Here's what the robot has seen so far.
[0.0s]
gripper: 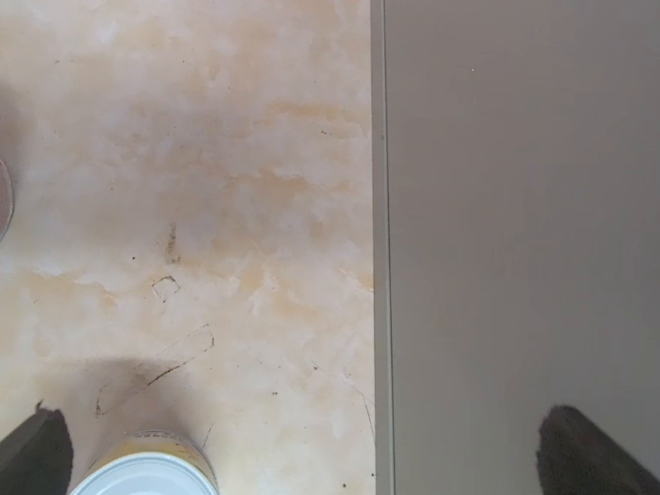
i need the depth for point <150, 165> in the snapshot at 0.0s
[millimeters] About 295 millimetres from the camera.
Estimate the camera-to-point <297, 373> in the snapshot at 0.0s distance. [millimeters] The camera is 303 millimetres from point <297, 373> in the snapshot at 0.0s.
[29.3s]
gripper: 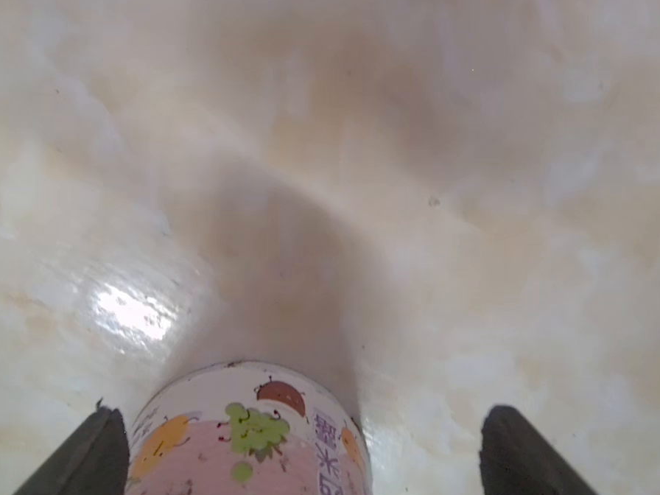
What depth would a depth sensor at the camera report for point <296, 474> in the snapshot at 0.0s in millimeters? Its depth is about 295 millimetres.
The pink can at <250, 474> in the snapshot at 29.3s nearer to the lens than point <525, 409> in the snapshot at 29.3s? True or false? True
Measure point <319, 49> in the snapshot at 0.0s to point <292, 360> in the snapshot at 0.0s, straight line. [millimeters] That's roughly 198 millimetres.
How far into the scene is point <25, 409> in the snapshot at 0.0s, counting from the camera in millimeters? 260 millimetres or so.
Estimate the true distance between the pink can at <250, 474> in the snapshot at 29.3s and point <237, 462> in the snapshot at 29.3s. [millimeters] My estimate is 4 millimetres.
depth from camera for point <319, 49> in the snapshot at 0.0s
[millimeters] Looks like 342 millimetres.
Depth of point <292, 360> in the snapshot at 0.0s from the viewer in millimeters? The camera is 304 millimetres from point <292, 360> in the snapshot at 0.0s.
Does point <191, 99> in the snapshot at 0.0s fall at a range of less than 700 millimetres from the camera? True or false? True
